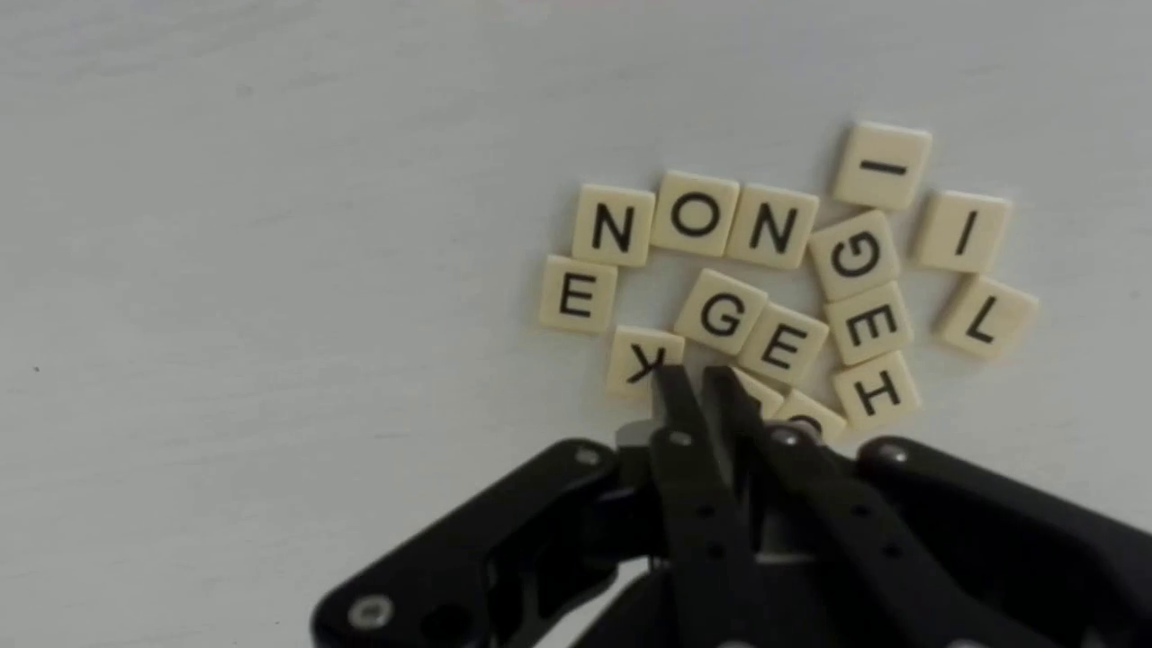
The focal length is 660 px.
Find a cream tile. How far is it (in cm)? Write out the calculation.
Location: (697, 196)
Endpoints: (656, 206), (731, 220)
Size in the image = √((731 − 656)² + (220 − 206)²) = 76 px
Real size ≈ 1.9 cm
Distance = focal length × real size / size in the image = 660 × 1.9 / 76 = 16.5 cm
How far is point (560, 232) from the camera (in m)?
0.169
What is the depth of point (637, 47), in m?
0.153
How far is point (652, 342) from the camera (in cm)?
17.7
